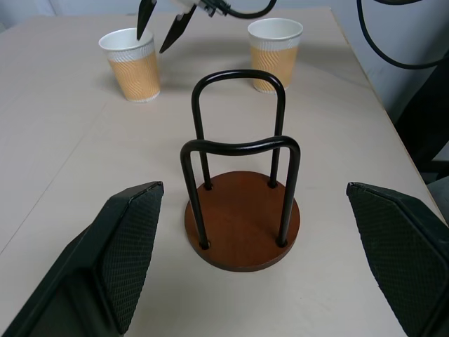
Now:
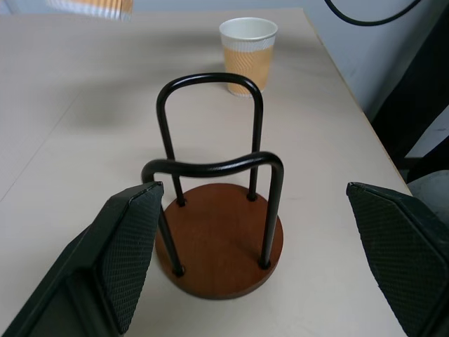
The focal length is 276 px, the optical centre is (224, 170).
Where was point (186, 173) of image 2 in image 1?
[218, 151]
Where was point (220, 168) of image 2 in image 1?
[244, 147]
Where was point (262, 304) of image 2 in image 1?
[277, 278]
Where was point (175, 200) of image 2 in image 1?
[203, 184]
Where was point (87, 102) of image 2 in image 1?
[124, 96]
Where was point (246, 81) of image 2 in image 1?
[271, 77]
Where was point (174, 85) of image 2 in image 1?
[207, 80]
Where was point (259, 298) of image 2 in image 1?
[275, 273]
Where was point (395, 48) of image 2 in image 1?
[427, 46]
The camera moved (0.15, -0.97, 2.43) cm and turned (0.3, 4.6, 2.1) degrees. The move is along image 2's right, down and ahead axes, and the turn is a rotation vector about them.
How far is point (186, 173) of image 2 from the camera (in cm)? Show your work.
Match in image 1: (218, 151)
Lens distortion: small
With the camera's turn undone = (218, 151) rotated by (-0.3, -4.6, -2.1) degrees = (195, 153)
Disparity in y = 153 - 173 = -20 px
Pixels from centre = 153 - 170 = -17 px
Depth = (focal length × move down - pixels from centre × move ahead) / disparity = (276 × (-0.97) - (-17) × 2.43) / (-20) = (-267.72 - (-41.31)) / (-20) = -226.41 / (-20) = 11.3 cm
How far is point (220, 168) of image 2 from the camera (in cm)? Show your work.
Match in image 1: (244, 147)
Lens distortion: small
With the camera's turn undone = (244, 147) rotated by (-0.3, -4.6, -2.1) degrees = (221, 148)
Disparity in y = 148 - 168 = -20 px
Pixels from centre = 148 - 170 = -22 px
Depth = (focal length × move down - pixels from centre × move ahead) / disparity = (276 × (-0.97) - (-22) × 2.43) / (-20) = (-267.72 - (-53.46)) / (-20) = -214.26 / (-20) = 10.7 cm
